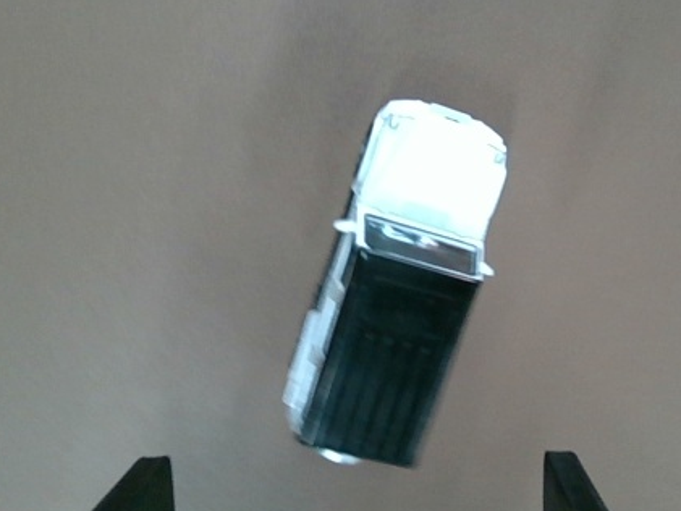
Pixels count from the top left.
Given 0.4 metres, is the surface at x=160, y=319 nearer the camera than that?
Yes.
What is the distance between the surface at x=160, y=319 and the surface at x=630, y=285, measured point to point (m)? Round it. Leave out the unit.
0.19
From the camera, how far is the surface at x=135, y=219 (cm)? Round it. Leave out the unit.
24
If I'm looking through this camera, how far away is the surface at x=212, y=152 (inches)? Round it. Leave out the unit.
9
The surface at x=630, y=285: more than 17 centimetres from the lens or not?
Yes.
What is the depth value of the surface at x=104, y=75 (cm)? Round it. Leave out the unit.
23
